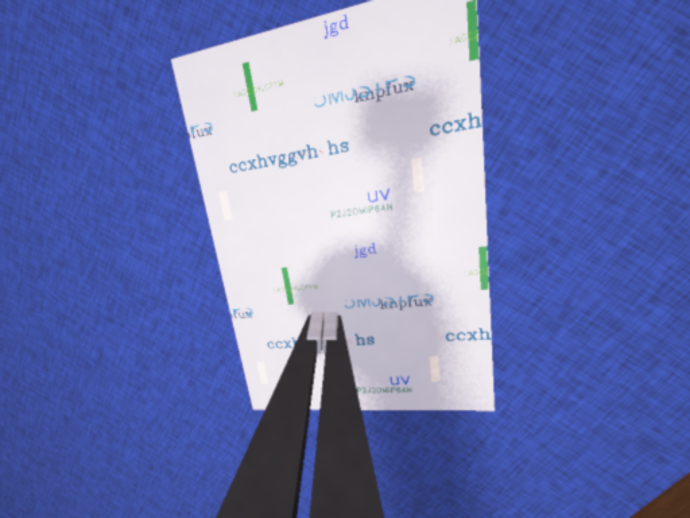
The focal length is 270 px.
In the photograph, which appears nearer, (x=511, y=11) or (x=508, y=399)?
(x=511, y=11)

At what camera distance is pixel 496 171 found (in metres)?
0.177

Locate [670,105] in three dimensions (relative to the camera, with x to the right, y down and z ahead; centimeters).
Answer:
(18.8, -8.9, 15.5)

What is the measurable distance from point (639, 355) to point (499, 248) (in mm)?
122

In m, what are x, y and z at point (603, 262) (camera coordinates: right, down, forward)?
(0.171, 0.002, 0.178)

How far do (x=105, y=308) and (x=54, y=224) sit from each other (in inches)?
3.48

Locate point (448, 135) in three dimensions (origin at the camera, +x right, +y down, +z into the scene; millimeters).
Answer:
(68, -82, 177)

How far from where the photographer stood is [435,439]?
22.7cm

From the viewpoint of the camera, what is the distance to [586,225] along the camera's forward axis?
17.5cm

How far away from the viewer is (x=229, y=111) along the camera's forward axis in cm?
19.8

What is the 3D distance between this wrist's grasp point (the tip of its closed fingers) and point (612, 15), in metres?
0.234

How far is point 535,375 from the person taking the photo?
0.201 m

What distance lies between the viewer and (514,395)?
0.680ft

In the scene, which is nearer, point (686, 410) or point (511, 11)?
point (511, 11)

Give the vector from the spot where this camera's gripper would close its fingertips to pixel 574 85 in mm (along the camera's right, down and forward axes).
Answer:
(149, -136, 18)

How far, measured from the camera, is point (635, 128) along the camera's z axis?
0.525ft

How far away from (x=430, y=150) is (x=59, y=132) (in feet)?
0.998

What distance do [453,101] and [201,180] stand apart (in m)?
0.193

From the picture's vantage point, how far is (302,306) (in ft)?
0.728

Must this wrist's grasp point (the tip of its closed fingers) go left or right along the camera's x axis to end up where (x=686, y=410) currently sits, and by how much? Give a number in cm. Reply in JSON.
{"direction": "right", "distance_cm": 25.1}

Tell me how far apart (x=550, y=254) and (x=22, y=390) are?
0.542 meters

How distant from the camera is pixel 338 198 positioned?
198mm

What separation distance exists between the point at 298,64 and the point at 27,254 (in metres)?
0.315

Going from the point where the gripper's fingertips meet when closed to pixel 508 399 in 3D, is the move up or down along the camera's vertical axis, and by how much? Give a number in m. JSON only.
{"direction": "down", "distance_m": 0.078}
